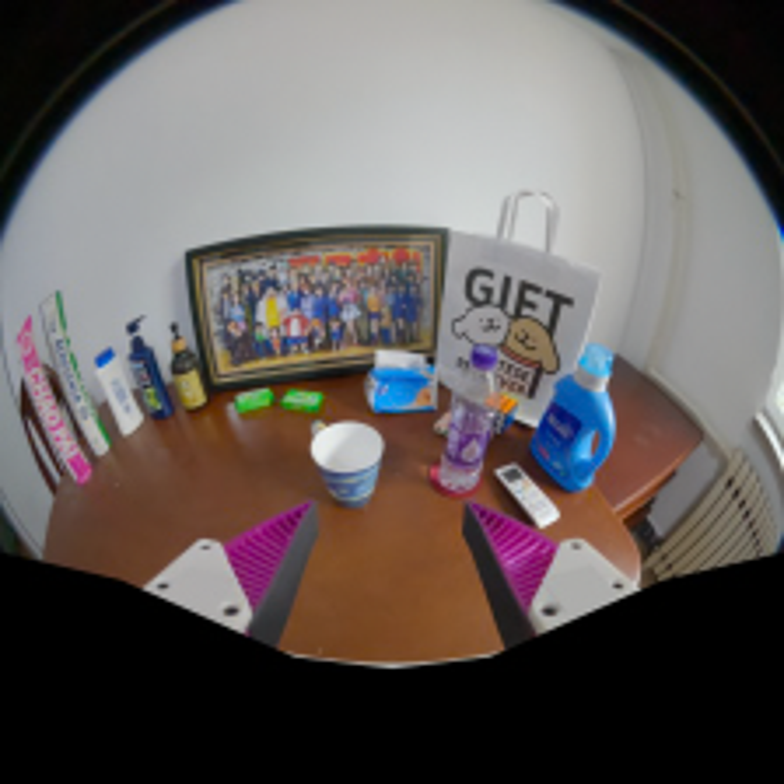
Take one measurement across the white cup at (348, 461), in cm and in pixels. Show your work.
True size ≈ 12.0 cm
Endpoints: (348, 421), (348, 505)
Size in the image = 505 - 421 = 84 px
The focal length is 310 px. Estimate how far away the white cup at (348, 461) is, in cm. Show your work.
Distance from the camera = focal length · true size / size in the image = 310 · 12.0 / 84 = 44.3 cm
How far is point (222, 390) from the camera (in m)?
0.647
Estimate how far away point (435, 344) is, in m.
0.779
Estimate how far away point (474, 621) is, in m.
0.287
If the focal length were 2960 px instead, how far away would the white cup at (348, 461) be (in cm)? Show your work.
Distance from the camera = focal length · true size / size in the image = 2960 · 12.0 / 84 = 422.9 cm
